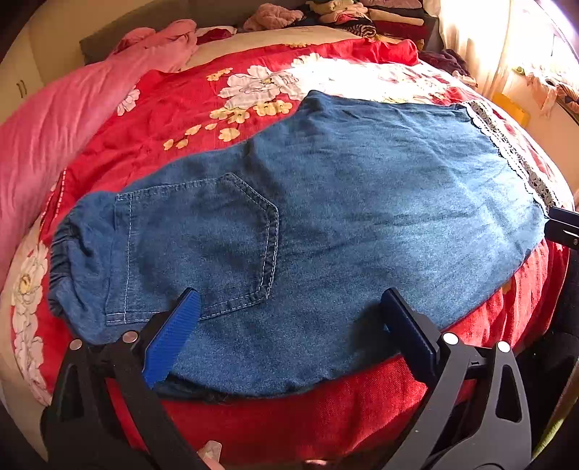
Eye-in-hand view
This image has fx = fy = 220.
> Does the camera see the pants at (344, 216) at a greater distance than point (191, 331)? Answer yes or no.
Yes
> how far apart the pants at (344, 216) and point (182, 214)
About 10.5 cm
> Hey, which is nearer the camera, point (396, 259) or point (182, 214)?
Point (396, 259)
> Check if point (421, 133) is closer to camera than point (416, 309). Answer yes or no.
No
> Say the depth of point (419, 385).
About 9.5 cm
